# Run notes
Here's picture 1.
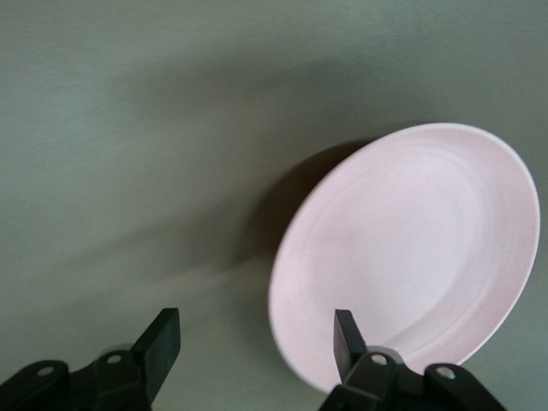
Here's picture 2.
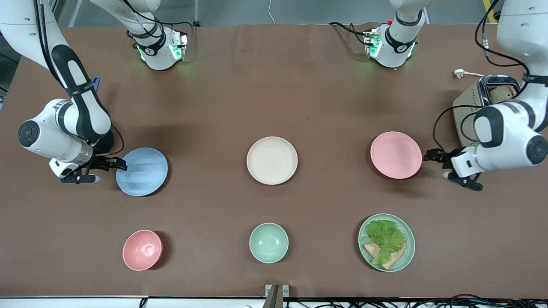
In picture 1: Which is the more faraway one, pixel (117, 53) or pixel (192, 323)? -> Pixel (192, 323) is more distant.
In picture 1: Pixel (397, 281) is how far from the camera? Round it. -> Maybe 0.25 m.
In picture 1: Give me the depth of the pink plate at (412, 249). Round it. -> Maybe 0.24 m.
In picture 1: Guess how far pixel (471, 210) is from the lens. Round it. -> It's about 0.24 m away.
